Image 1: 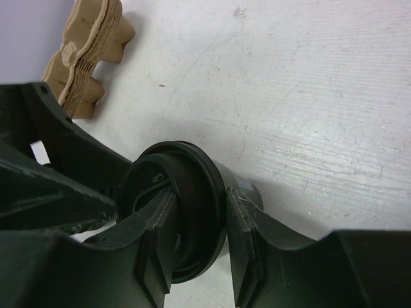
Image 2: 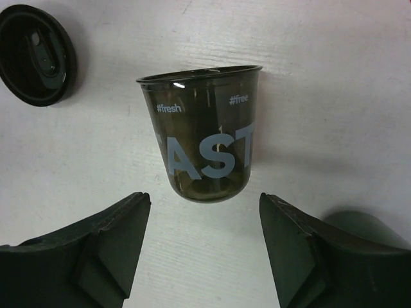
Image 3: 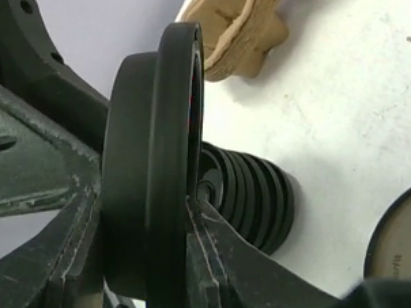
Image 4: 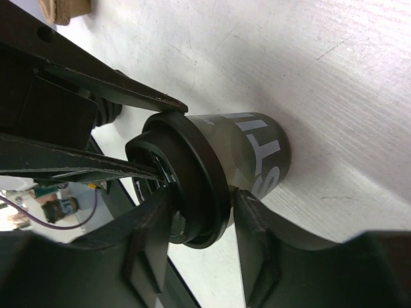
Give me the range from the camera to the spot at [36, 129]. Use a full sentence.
The estimated depth of the spot at [36, 129] from the camera is 15 cm.

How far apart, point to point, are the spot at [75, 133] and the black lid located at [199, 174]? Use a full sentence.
The black lid located at [199, 174] lies at a distance from the spot at [75, 133] of about 10 cm.

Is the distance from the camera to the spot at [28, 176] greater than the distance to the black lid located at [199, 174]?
yes

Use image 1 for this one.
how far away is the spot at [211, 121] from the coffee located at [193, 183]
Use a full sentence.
The spot at [211, 121] lies at a distance from the coffee located at [193, 183] of about 15 cm.

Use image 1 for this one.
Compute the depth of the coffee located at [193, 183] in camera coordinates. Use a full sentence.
The depth of the coffee located at [193, 183] is 14 cm.

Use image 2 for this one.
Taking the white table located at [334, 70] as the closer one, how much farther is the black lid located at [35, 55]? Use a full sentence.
How much farther the black lid located at [35, 55] is than the white table located at [334, 70] from the camera: 5 cm.

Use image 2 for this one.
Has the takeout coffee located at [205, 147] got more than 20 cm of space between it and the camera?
no

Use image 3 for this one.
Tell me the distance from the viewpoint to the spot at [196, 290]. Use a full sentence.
The distance from the camera to the spot at [196, 290] is 10 cm.

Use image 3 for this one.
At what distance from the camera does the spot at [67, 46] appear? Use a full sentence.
Measured from the camera, the spot at [67, 46] is 71 cm away.

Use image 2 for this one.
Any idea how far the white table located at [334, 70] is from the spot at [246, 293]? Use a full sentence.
The vector from the white table located at [334, 70] to the spot at [246, 293] has a length of 23 cm.

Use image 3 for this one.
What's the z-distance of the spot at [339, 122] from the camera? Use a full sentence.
The distance from the camera to the spot at [339, 122] is 43 cm.

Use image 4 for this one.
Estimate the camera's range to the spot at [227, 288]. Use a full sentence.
Along the camera's viewing axis, the spot at [227, 288] is 32 cm out.

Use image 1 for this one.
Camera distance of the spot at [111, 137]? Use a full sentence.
Measured from the camera, the spot at [111, 137] is 39 cm away.

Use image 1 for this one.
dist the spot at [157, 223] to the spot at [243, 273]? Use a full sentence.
Measured point to point, the spot at [157, 223] and the spot at [243, 273] are 4 cm apart.

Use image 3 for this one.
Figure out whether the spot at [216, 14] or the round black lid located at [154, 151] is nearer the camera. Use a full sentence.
Between the round black lid located at [154, 151] and the spot at [216, 14], the one more in the foreground is the round black lid located at [154, 151].

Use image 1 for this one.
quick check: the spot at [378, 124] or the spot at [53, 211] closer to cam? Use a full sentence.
Of the spot at [378, 124] and the spot at [53, 211], the one in front from the camera's view is the spot at [53, 211].

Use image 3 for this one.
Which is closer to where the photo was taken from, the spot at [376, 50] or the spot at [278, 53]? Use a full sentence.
Looking at the spot at [376, 50] and the spot at [278, 53], the camera sits closer to the spot at [376, 50].

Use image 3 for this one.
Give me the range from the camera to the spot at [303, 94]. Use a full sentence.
The spot at [303, 94] has a depth from the camera of 48 cm.

